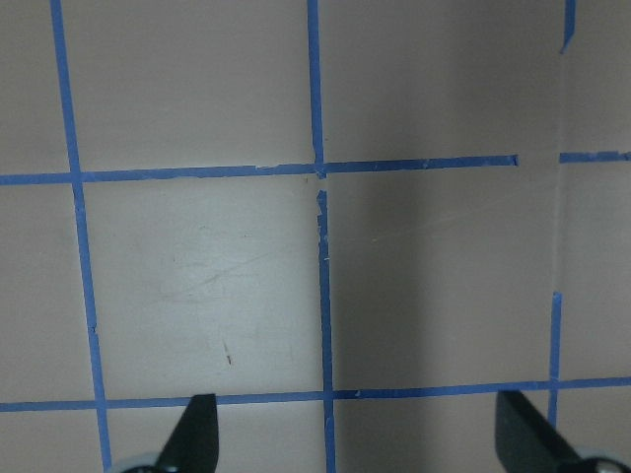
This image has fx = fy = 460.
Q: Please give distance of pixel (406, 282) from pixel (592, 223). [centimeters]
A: 19.6 cm.
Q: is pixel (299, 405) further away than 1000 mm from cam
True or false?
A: False.
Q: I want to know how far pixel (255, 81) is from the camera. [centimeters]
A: 43.6 cm.
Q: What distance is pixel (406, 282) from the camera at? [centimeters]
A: 46.8 cm.
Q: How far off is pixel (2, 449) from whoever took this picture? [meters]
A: 0.490 m.
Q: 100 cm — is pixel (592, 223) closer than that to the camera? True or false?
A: True.
